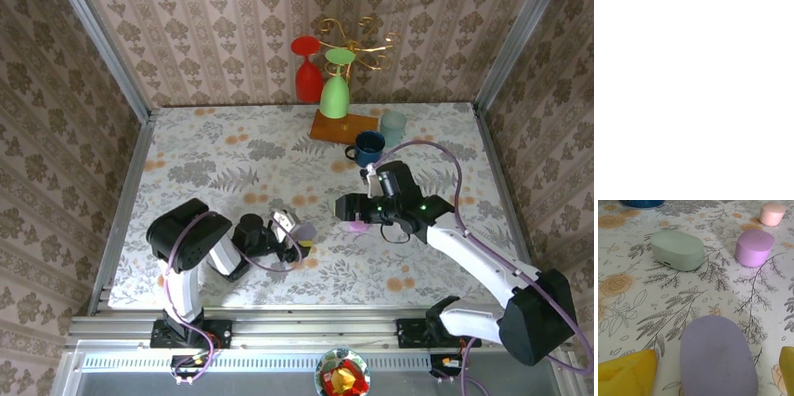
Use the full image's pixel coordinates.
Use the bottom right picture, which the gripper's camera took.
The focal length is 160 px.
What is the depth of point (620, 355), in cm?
10.6
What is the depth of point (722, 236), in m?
0.237
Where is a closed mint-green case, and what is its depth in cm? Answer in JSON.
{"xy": [677, 249], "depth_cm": 15.6}
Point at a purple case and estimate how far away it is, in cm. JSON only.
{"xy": [754, 246], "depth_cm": 17.4}
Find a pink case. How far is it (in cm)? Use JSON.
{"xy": [771, 213], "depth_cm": 26.5}
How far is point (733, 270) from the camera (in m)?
0.183
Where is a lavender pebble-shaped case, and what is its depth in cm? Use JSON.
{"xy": [717, 357], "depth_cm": 8.8}
